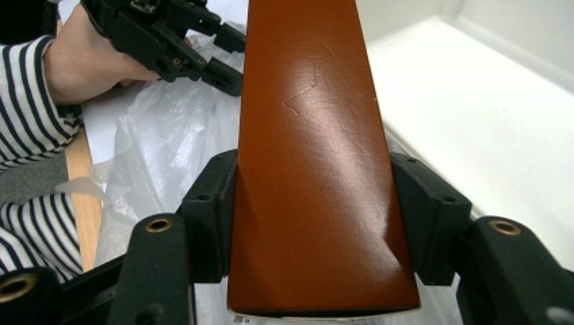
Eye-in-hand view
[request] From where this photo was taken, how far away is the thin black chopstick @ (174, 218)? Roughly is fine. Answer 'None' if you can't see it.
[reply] None
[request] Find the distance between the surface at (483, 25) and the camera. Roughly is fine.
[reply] 31 cm
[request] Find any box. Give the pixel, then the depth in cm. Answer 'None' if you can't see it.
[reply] (312, 136), 10 cm
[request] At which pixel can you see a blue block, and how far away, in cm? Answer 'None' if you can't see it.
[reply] None
